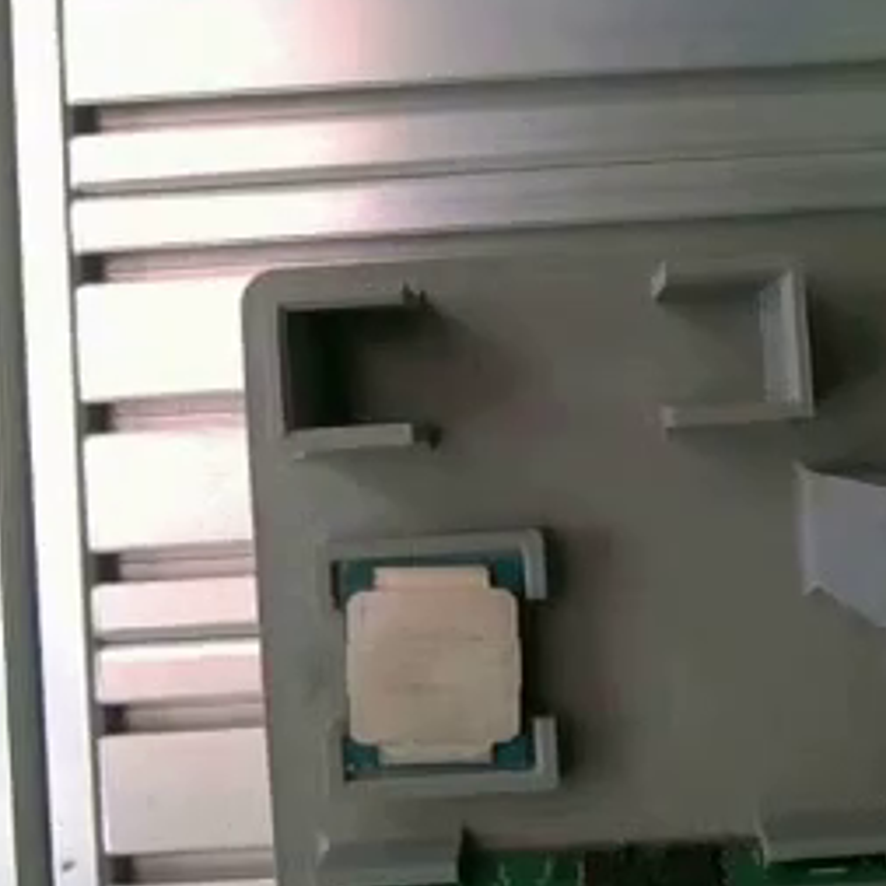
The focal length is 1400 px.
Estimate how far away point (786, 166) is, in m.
0.372
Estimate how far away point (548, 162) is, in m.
0.372
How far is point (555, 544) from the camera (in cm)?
36.1
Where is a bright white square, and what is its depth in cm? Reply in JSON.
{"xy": [432, 628], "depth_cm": 34.6}
